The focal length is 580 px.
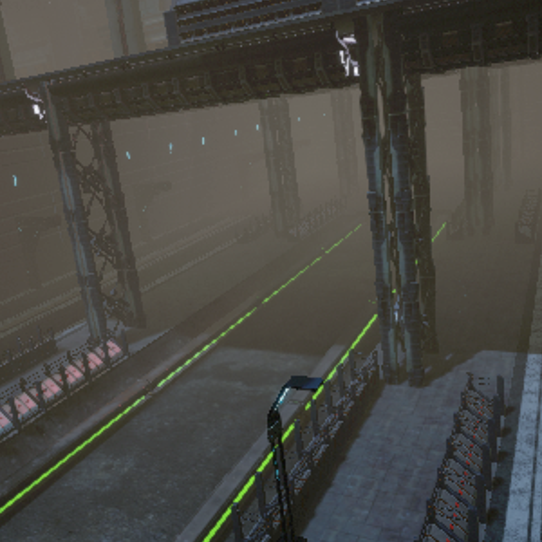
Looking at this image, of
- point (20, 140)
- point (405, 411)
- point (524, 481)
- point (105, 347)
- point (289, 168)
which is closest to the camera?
point (524, 481)

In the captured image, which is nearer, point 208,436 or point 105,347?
point 208,436

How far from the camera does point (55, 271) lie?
40017mm

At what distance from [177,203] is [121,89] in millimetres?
32246

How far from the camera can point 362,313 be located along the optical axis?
28.0 m

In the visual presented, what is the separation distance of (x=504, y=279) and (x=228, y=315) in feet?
45.3

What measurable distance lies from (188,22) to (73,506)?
1571 centimetres

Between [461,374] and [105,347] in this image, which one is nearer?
[461,374]

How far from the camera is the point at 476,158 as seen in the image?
125 feet

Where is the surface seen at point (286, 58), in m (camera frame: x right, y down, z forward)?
(0.44, -6.82, 18.20)

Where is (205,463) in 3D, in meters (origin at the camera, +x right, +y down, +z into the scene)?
(-2.20, 6.17, 18.97)

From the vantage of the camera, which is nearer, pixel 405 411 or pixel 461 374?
pixel 405 411

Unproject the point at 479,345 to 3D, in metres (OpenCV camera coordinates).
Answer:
(7.76, 2.75, 22.47)

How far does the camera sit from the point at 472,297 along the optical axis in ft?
89.8

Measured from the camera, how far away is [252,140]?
6577cm

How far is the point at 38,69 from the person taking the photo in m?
68.0

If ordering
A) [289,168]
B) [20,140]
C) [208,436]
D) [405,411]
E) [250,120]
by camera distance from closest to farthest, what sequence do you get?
[405,411]
[208,436]
[20,140]
[289,168]
[250,120]

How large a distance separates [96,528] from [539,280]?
881 inches

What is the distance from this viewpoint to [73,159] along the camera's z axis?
23.6 m

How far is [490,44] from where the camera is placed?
15.7 m

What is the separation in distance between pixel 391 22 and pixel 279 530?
1383cm

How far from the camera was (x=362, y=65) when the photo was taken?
57.3 ft

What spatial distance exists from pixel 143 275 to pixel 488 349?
2296 cm
